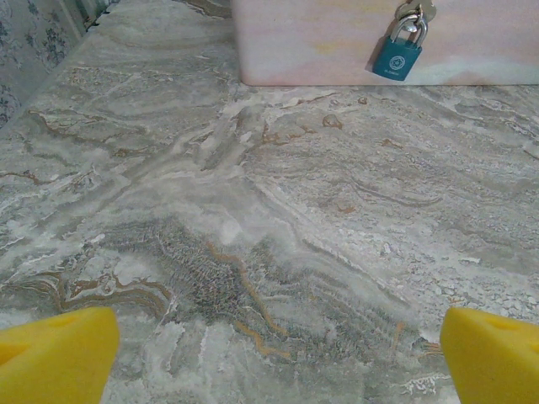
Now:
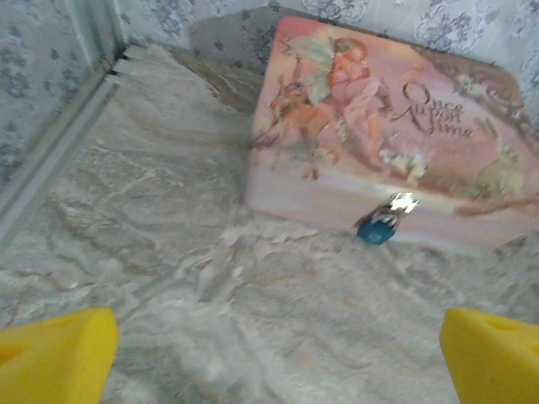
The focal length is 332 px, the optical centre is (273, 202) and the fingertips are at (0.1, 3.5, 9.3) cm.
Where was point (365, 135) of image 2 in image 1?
out of view
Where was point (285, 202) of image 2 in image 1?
[285, 54]
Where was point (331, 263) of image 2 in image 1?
[358, 114]
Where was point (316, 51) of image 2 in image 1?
out of view
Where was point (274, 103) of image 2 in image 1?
out of view
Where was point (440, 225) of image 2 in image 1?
[488, 28]
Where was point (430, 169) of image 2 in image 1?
out of view
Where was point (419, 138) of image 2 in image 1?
out of view
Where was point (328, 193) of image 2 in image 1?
[331, 8]
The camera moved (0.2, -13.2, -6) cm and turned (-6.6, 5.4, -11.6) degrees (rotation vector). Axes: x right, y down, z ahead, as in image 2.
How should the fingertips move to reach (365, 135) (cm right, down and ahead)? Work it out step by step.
In image 1: out of view, so can't triangulate
Estimated depth ≈ 25.6 cm
Right of the camera = (x - centre x) · depth / focal length = (365 - 273) · 25.6 / 332 = 7.1 cm
Down from the camera = (y - centre y) · depth / focal length = (135 - 202) · 25.6 / 332 = -5.2 cm
From the fingertips = (right, down, depth) - fingertips = (7.1, -5.2, 25.6) - (0.1, 3.5, 9.3) = (7.0, -8.7, 16.3) cm
Between the fingers? no
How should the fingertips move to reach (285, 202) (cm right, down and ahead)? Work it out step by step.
In image 1: (285, 54)
Lens distortion: small
Corrected for the turn = (285, 54) rotated by (6.6, -5.4, 11.6) degrees = (289, 9)
Disparity in y = 9 - 202 = -193 px
Pixels from centre = 9 - 202 = -193 px
Depth = (focal length · move down - pixels from centre · move ahead) / disparity = (332 · (-13.2) - (-193) · (-6)) / (-193) = (-4382.4 - 1158) / (-193) = -5540.4 / (-193) = 28.7 cm
Right of the camera = (x - centre x) · depth / focal length = (285 - 273) · 28.7 / 332 = 1.0 cm
Down from the camera = (y - centre y) · depth / focal length = (202 - 202) · 28.7 / 332 = 0.0 cm
From the fingertips = (right, down, depth) - fingertips = (1.0, 0.0, 28.7) - (0.1, 3.5, 9.3) = (0.9, -3.5, 19.4) cm
Between the fingers? no
